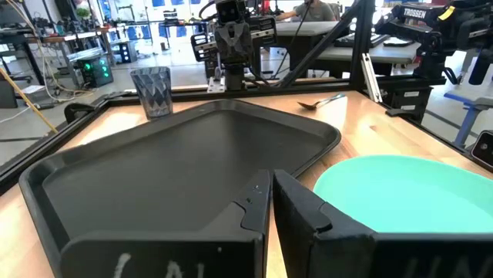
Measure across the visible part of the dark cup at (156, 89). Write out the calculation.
True span ≈ 7.4 cm
Edges: (139, 95), (170, 86)
Span in pixels = √((170 − 139)² + (95 − 86)²) = 32 px
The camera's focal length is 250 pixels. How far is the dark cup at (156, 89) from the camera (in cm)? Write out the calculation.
Distance from the camera = focal length × true span ÷ span in pixels = 250 × 7.4 ÷ 32 = 57.8 cm
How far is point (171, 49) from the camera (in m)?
5.432
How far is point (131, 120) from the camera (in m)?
0.614
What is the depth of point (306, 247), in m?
0.064
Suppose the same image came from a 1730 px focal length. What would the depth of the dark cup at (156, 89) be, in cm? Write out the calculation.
Distance from the camera = focal length × true span ÷ span in pixels = 1730 × 7.4 ÷ 32 = 400.1 cm
